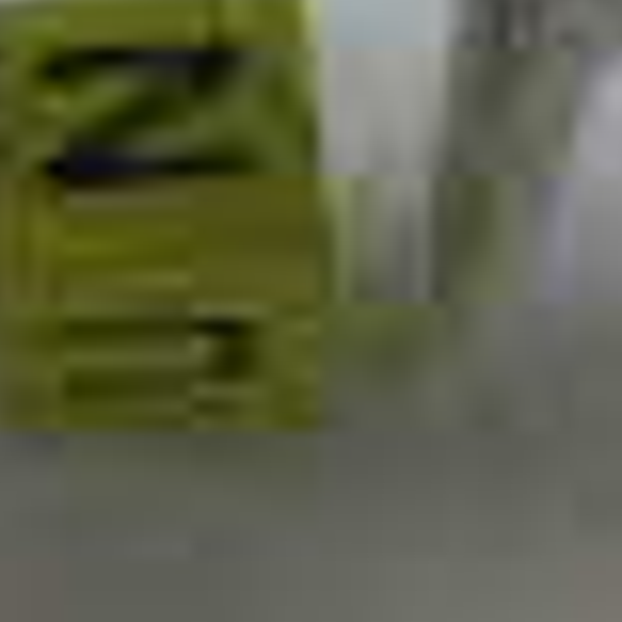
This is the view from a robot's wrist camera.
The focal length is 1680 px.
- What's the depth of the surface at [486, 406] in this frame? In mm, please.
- The surface at [486, 406] sits about 182 millimetres away.
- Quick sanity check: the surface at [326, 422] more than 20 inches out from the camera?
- No
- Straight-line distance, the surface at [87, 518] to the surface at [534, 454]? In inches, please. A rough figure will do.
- Roughly 2 inches.
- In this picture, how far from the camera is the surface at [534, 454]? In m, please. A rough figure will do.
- Close to 0.18 metres.
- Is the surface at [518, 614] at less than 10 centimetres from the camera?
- No
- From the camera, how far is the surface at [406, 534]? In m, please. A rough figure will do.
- The camera is 0.18 metres from the surface at [406, 534].
